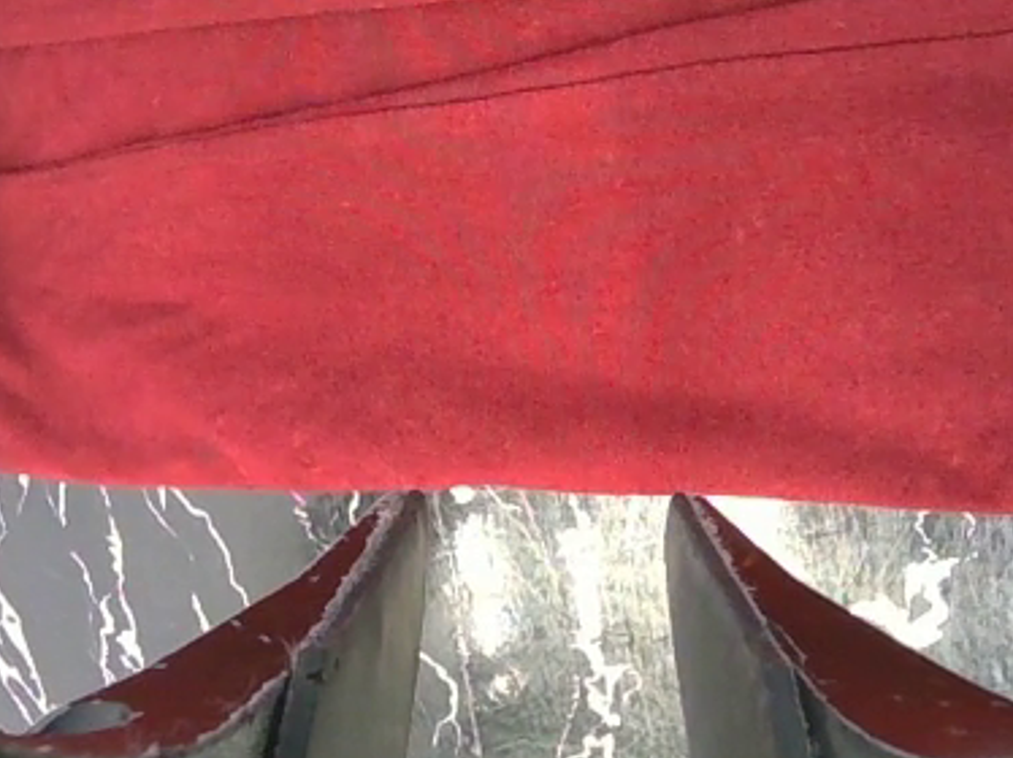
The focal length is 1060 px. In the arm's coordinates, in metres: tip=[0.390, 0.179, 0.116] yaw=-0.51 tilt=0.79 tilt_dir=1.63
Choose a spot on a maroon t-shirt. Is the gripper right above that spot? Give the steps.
Maroon t-shirt: at (789, 106)
Going straight down, the gripper lands at: (764, 371)
Offset right in the picture: about 0.004 m
Offset up in the picture: about 0.056 m
Picture right, in the arm's axes = (cos(yaw), sin(yaw)) = (cos(-0.51), sin(-0.51)) = (0.873, -0.488)
Picture up, in the arm's axes = (-sin(yaw), cos(yaw)) = (0.488, 0.873)
Move = offset right * picture right + offset up * picture up = 0.004 * (0.873, -0.488) + 0.056 * (0.488, 0.873) = (0.031, 0.047) m
Goal = tip + move = (0.390, 0.179) + (0.031, 0.047) = (0.421, 0.226) m
Length of the move = sqrt(0.031^2 + 0.047^2) = 0.056 m
Lined up (within 0.02 m)? 0.056 >= 0.02, so no
